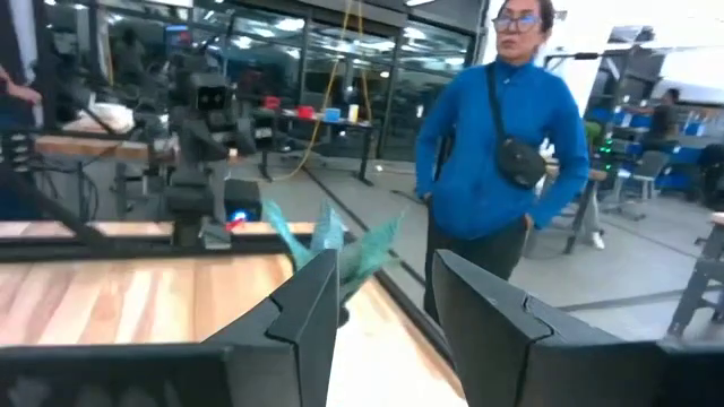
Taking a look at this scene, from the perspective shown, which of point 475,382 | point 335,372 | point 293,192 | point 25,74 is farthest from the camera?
point 293,192

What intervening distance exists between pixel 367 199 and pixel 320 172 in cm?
96.3

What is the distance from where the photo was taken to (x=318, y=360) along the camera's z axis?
7.2 cm

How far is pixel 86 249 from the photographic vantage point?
2.193 feet

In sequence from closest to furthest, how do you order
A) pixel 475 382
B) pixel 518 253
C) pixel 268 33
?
pixel 475 382 < pixel 518 253 < pixel 268 33

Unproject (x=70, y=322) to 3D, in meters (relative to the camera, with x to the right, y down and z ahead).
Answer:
(-0.406, 0.169, 0.509)

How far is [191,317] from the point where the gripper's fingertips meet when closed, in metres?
0.552

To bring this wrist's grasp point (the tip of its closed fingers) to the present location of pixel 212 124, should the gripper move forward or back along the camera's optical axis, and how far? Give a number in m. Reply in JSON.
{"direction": "forward", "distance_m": 0.418}

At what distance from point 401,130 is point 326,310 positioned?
5.028 meters

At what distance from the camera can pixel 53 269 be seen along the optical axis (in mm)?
619

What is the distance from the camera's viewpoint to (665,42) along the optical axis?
4309 mm

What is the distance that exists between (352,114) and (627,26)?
3.474 metres

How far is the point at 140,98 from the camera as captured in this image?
1.563 meters

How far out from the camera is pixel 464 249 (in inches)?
51.15

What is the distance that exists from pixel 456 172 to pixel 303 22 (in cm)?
372.7

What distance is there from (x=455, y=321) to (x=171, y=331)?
551 mm

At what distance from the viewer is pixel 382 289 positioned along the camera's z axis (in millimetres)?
729

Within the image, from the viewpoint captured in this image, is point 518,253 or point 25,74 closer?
point 518,253

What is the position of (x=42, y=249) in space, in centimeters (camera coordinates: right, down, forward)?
(-56.4, 8.4, 64.4)

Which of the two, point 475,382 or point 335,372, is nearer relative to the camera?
point 475,382

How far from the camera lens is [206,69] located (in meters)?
0.544

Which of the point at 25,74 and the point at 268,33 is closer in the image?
the point at 25,74

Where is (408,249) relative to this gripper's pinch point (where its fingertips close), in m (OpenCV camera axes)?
(0.383, 0.367, 2.901)

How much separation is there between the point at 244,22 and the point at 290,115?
1.289 m

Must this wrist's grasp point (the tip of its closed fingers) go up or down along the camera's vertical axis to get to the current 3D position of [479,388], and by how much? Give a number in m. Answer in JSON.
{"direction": "down", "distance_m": 0.021}

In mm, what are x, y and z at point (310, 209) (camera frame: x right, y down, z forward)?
(-447, 68, 3284)

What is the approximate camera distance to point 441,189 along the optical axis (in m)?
1.305
